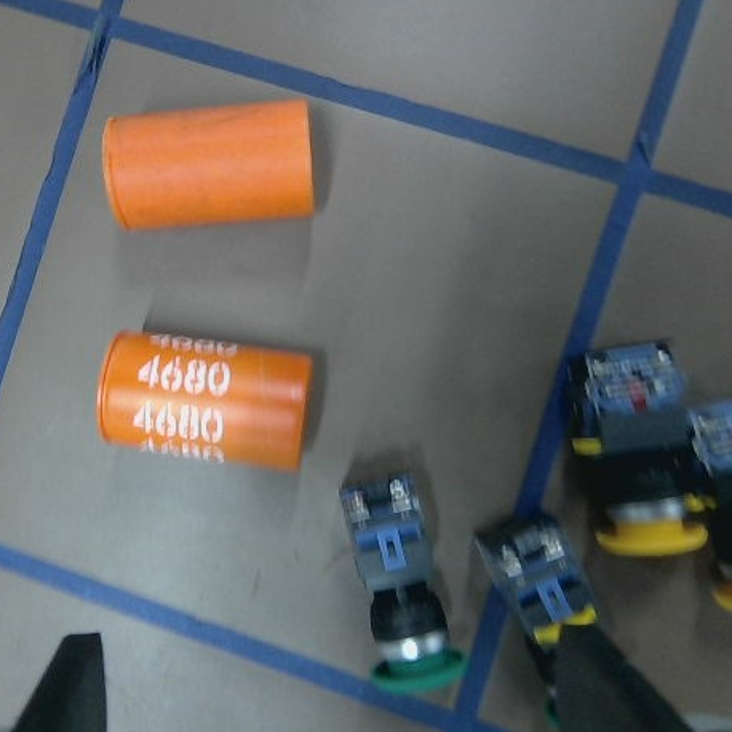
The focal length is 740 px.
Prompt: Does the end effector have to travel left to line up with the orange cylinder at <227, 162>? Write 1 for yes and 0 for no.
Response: 1

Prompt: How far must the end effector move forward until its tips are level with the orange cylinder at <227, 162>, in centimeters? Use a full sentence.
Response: For the fingertips to be even with the orange cylinder at <227, 162>, the arm must advance 14.1 centimeters.

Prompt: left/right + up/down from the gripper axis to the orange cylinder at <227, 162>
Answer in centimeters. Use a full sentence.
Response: It's 2.8 centimeters left and 12.7 centimeters up in the gripper's frame.

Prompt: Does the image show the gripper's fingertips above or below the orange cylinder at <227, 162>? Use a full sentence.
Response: The gripper's fingertips appear below the orange cylinder at <227, 162> in the image.

